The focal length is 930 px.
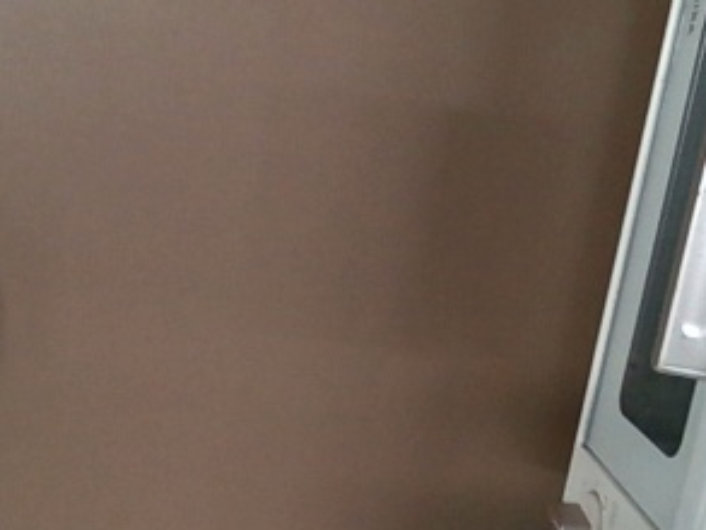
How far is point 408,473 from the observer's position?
0.583 meters

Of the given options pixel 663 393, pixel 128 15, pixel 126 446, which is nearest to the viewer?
pixel 663 393

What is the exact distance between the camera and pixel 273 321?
1.850 feet

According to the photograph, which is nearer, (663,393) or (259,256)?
(663,393)

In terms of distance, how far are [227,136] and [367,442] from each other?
0.206 m

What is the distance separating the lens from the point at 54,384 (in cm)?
56.1

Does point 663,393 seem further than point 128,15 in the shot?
No

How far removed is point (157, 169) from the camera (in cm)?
54.6

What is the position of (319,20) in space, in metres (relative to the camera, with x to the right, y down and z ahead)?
(-0.021, -0.140, 0.540)

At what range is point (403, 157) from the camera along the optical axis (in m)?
0.554

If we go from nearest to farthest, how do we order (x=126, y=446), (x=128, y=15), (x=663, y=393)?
(x=663, y=393), (x=128, y=15), (x=126, y=446)

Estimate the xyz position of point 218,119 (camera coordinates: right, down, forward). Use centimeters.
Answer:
(-8.0, -8.5, 54.4)

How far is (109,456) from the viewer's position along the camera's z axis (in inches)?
22.45

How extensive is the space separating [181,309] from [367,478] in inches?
6.19

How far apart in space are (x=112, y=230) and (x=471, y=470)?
0.876 ft

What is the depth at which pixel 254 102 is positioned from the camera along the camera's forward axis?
1.785ft

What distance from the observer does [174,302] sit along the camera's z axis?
0.559 meters

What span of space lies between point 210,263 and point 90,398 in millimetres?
114

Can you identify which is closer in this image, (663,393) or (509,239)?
(663,393)

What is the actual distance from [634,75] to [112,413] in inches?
14.60

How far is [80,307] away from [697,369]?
0.350 meters

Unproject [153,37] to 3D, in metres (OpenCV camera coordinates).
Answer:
(-0.116, -0.131, 0.535)

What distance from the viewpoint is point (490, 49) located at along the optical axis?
0.548 metres
